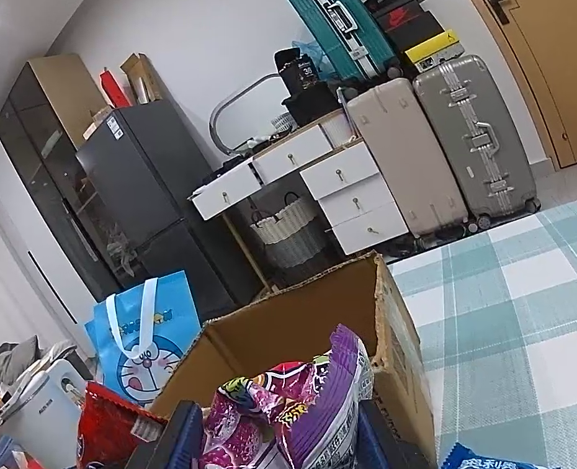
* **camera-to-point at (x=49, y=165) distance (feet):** 8
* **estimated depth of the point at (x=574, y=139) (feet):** 6
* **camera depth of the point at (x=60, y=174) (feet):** 8
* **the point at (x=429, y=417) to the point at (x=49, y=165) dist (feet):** 10
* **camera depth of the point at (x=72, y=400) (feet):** 2
